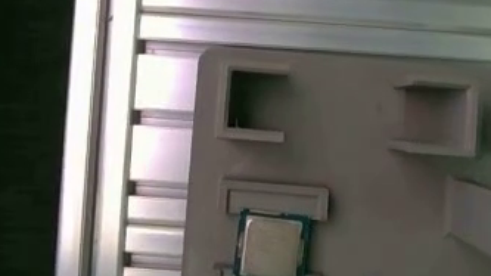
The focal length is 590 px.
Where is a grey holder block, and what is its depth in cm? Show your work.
Position in the image: (294, 199)
Opposite edges: (221, 196), (328, 203)
Apparent size = √((328 - 221)² + (203 - 196)²) = 107 px
True size ≈ 5.7 cm
Distance from the camera = focal length × true size / apparent size = 590 × 5.7 / 107 = 31.4 cm
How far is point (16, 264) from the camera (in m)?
1.177
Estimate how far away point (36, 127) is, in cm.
118.8
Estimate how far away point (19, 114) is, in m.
1.190
